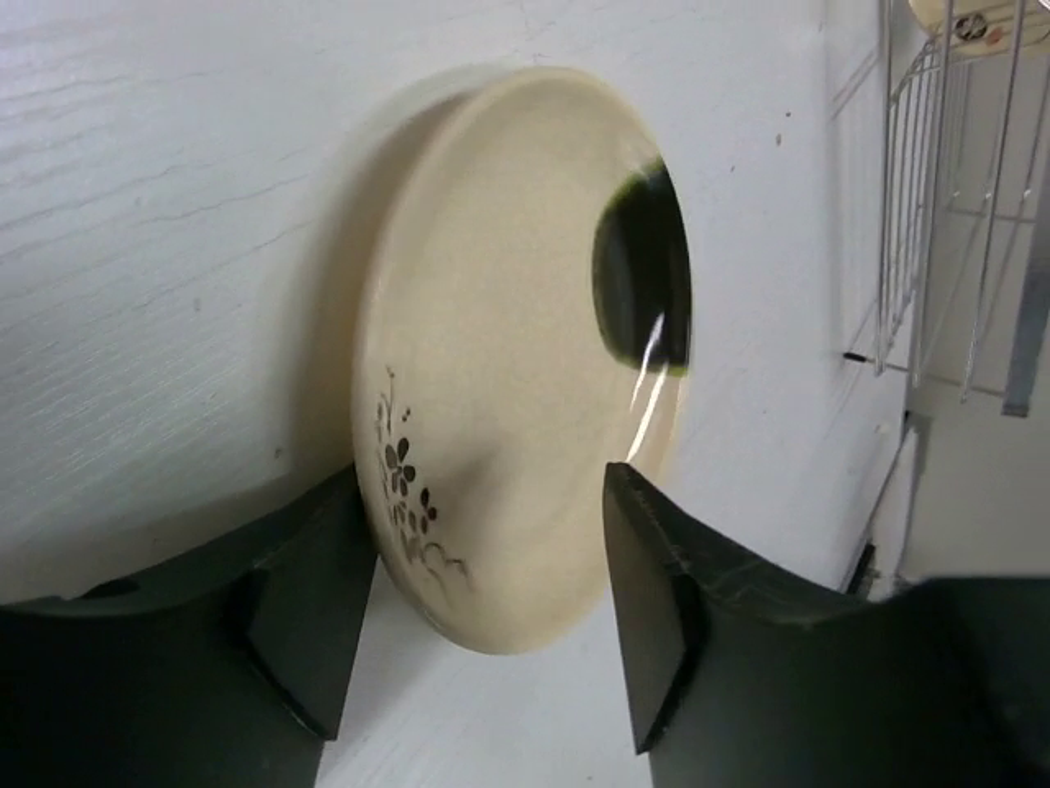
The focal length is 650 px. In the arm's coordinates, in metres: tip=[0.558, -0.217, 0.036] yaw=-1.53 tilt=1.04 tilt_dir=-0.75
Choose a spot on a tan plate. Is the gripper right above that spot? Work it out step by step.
Tan plate: at (511, 329)
Spot straight below the gripper: (443, 459)
Offset right in the picture ≈ 0.024 m
Offset up in the picture ≈ 0.029 m
Picture right, in the arm's axes = (cos(yaw), sin(yaw)) = (cos(-1.53), sin(-1.53)) = (0.041, -0.999)
Picture up, in the arm's axes = (-sin(yaw), cos(yaw)) = (0.999, 0.041)
Move = offset right × picture right + offset up × picture up = 0.024 × (0.041, -0.999) + 0.029 × (0.999, 0.041) = (0.030, -0.023) m
Goal = tip + move = (0.558, -0.217) + (0.030, -0.023) = (0.588, -0.240) m
Distance to move = √(0.030² + (-0.023)²) = 0.038 m
Lined up (within 0.02 m)? 0.038 ≥ 0.02, so no
